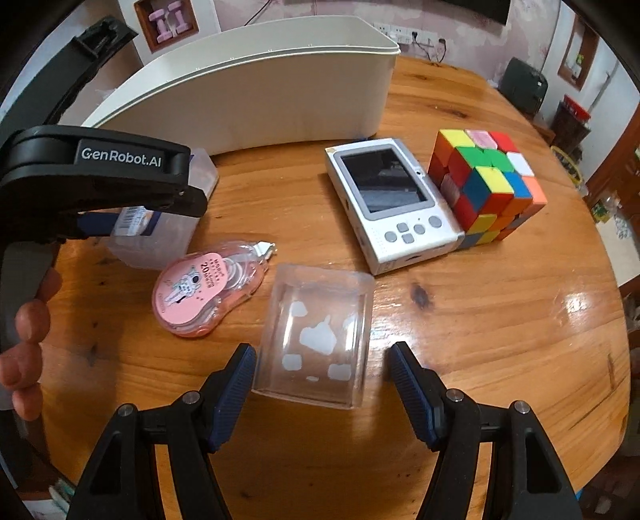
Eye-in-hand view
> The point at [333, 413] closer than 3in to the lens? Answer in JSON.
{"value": false}
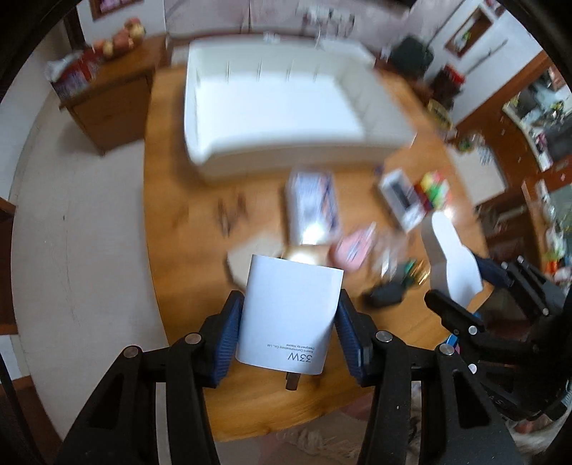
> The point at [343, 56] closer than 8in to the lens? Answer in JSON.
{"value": false}
